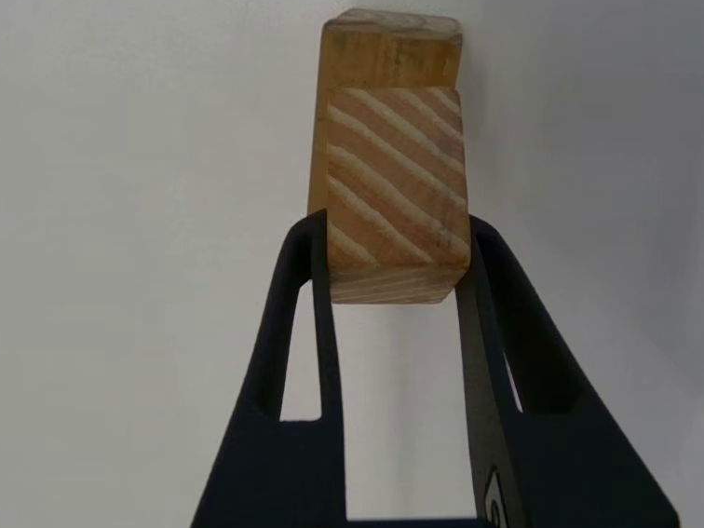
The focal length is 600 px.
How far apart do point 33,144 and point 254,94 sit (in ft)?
0.270

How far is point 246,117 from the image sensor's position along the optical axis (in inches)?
7.17

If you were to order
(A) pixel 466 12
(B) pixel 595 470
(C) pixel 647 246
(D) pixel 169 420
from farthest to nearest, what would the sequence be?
(D) pixel 169 420 → (C) pixel 647 246 → (A) pixel 466 12 → (B) pixel 595 470

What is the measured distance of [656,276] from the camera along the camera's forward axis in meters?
0.181

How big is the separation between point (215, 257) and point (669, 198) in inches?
5.66

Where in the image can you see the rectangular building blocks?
[397,184]

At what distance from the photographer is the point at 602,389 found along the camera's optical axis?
205 mm

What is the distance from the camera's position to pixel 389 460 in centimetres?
24.0

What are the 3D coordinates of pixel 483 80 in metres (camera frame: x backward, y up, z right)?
(-0.164, 0.050, 0.036)

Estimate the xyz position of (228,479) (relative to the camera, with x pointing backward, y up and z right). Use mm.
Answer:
(-72, -26, -15)

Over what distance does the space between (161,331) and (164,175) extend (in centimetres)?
6.5

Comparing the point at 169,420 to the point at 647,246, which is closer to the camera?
the point at 647,246

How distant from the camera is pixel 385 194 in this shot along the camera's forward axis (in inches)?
4.32

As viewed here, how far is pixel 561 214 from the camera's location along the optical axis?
178 millimetres

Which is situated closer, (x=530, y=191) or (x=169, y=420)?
(x=530, y=191)

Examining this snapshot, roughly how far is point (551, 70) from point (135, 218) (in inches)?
5.58

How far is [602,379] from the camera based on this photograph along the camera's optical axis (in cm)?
20.2

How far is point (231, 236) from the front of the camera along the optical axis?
0.204 m
